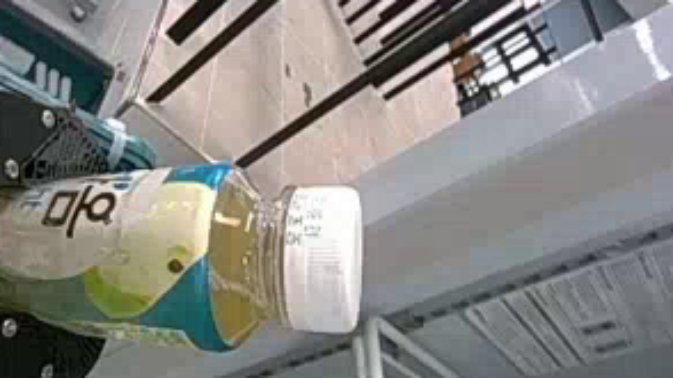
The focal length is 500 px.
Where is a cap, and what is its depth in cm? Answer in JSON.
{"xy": [323, 218], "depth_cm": 13.1}
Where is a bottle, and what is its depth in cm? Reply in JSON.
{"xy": [156, 255], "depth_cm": 13.0}
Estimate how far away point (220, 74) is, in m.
1.456
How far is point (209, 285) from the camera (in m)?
0.125
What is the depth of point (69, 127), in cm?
16.6
